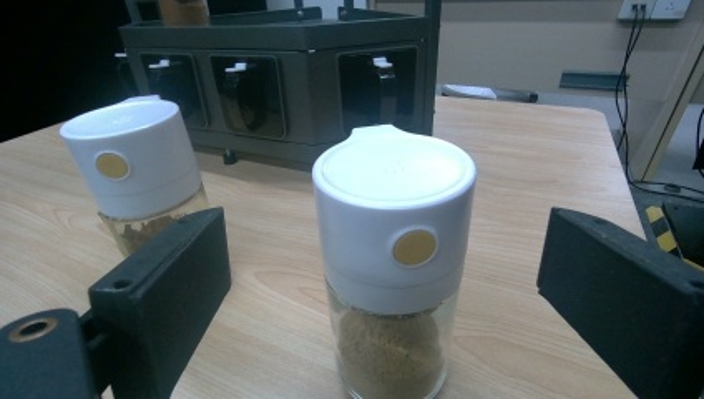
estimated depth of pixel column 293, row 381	224 mm
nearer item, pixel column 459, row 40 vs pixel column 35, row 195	pixel column 35, row 195
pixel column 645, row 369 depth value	71 mm
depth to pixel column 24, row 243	344 mm
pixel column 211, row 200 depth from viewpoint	417 mm
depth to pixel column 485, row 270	295 mm
